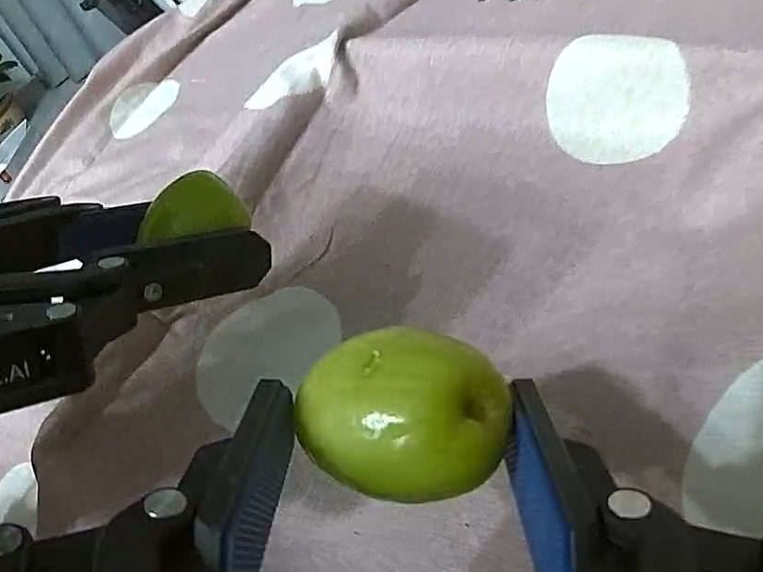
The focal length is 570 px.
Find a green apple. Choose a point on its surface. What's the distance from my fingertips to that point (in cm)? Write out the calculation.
Where the fingertips would meet: pixel (407, 408), depth ≈ 12.9 cm
Green apple: pixel (401, 414), depth ≈ 9.8 cm
Forward = object depth − fingertip depth = 9.8 − 12.9 = -3.1 cm
Right of the fingertips ≈ -0.1 cm
Down from the fingertips ≈ -0.8 cm
Straight-line distance = √(forward² + right² + down²) = √((-3.1)² + (-0.1)² + (-0.8)²) = 3.2 cm
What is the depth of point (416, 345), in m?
0.107
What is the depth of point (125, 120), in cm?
44.2
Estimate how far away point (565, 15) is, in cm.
31.3
